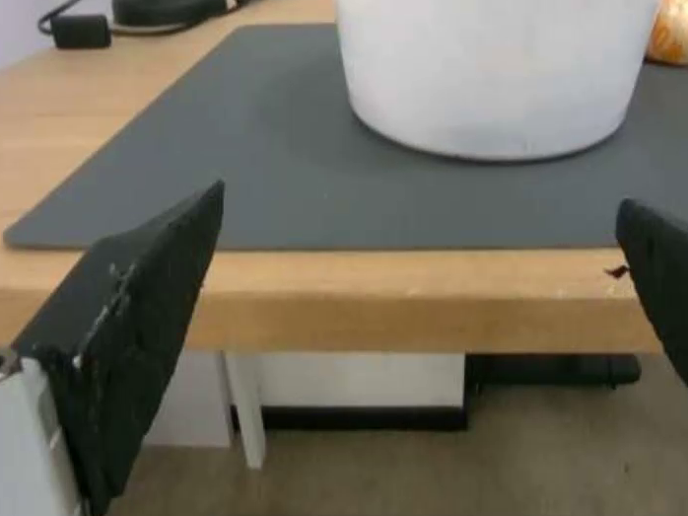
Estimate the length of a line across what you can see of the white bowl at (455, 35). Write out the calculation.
Real span ≈ 17.5 cm
Opposite edges: (337, 35), (649, 35)
Span in pixels = 649 − 337 = 312 px
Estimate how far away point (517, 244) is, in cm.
21.0
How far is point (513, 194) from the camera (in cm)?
24.1
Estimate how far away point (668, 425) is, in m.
1.106
